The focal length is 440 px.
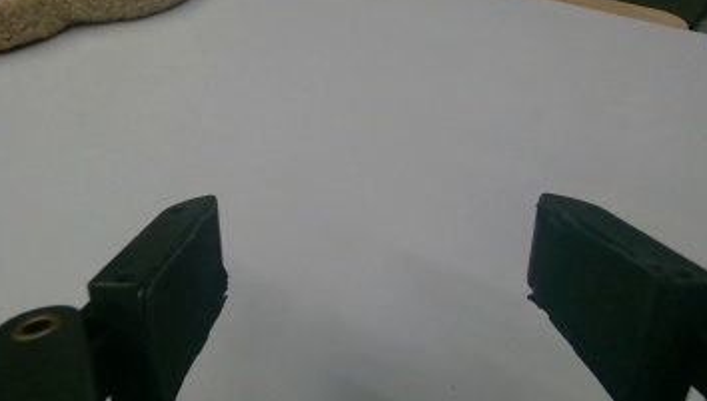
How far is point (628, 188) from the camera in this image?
21.6 centimetres

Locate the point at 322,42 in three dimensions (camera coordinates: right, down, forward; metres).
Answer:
(-0.020, -0.104, 0.284)

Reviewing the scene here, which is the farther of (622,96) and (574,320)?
(622,96)

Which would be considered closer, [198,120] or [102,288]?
[102,288]

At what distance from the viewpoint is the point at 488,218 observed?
0.629 ft

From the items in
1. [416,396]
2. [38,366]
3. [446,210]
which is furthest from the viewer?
[446,210]

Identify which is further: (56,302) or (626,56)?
(626,56)

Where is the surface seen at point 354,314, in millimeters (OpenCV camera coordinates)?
(0, 40, 152)

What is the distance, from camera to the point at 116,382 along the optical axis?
0.211ft

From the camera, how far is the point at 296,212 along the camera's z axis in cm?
18.1

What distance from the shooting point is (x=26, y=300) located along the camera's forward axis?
14.1 cm

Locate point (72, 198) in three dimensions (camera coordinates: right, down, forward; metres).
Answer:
(-0.114, -0.001, 0.172)

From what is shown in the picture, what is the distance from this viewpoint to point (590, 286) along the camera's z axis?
77 millimetres

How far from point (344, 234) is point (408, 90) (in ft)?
0.38

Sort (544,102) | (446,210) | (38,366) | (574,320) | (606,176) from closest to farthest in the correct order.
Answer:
(38,366), (574,320), (446,210), (606,176), (544,102)

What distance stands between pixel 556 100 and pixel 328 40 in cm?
14.8

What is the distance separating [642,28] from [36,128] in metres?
0.43

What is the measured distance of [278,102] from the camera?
232 mm

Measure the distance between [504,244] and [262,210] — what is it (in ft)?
0.33

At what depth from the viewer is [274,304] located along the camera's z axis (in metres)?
0.15

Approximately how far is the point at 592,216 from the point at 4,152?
0.22 m

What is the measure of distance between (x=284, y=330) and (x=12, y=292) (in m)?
0.09

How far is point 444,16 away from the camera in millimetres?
333
